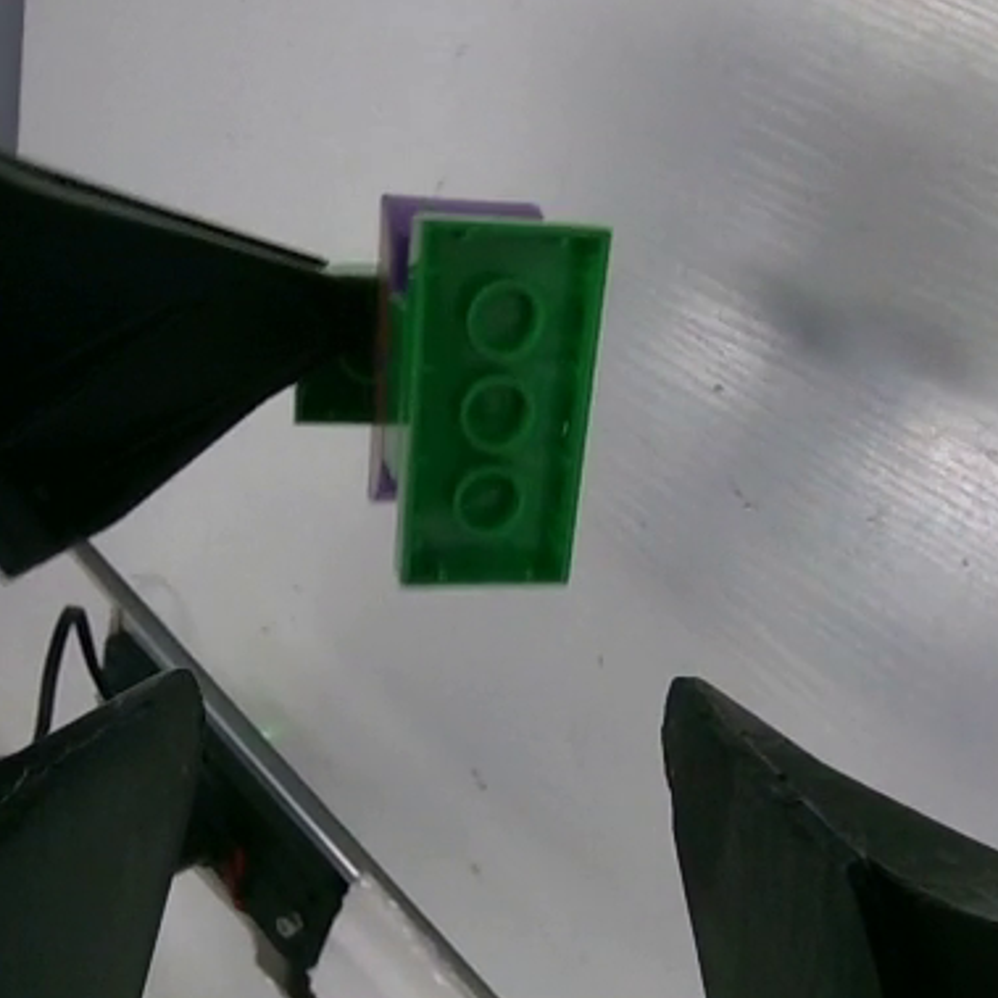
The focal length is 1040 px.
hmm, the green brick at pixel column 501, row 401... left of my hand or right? I'd say right.
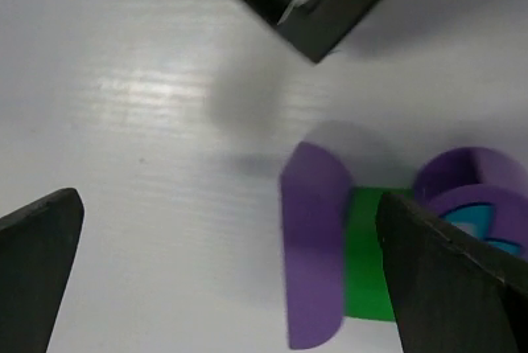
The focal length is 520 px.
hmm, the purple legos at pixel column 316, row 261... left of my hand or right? I'd say right.
